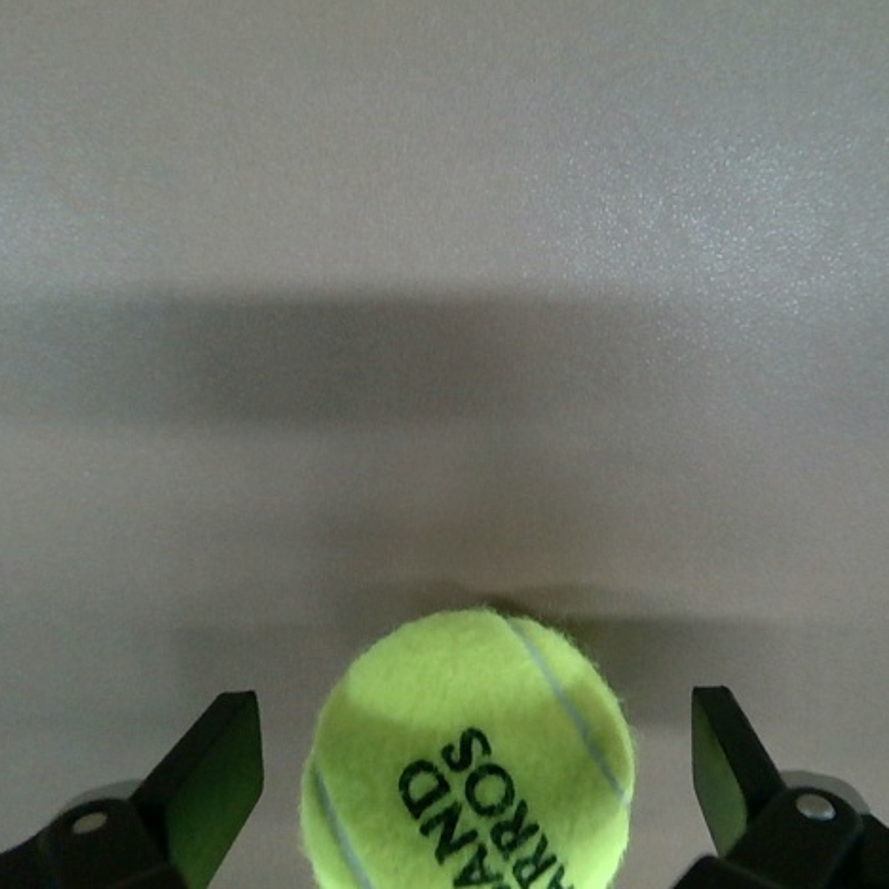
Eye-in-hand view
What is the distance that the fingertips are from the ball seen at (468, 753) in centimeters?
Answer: around 3.6 cm
